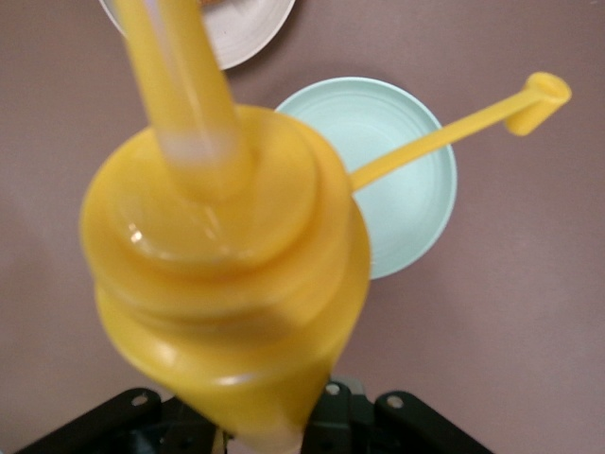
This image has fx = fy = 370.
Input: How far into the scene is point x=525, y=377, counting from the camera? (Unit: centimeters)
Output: 41.9
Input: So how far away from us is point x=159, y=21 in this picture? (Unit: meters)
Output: 0.051
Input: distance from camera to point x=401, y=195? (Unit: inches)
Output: 14.4
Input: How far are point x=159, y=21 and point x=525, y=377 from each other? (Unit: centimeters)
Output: 50.2
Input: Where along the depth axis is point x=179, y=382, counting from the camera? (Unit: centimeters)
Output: 7.5
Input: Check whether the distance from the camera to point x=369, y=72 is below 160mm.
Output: No
